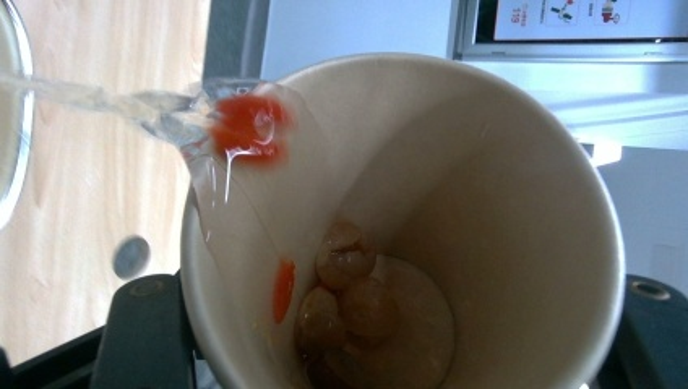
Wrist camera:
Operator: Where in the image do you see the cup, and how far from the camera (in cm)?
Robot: column 453, row 201, 11 centimeters
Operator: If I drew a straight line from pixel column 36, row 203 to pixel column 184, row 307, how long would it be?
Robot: 33 centimeters.
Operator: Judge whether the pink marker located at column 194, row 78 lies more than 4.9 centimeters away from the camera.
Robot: The camera can't see the pink marker from here.
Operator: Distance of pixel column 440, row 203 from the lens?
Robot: 12 centimeters.
